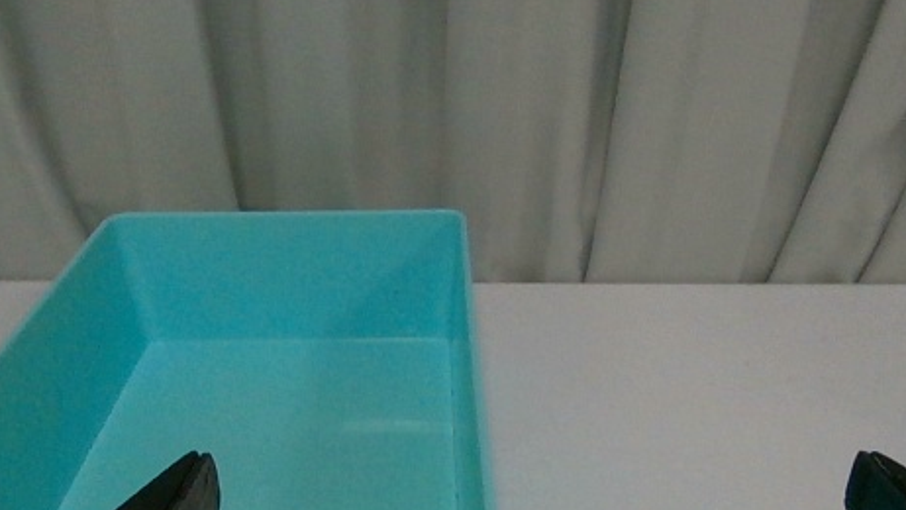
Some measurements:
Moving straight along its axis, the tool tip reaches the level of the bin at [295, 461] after 271 mm.
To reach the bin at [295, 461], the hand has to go left.
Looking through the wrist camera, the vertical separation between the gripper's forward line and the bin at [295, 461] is 246 mm down.
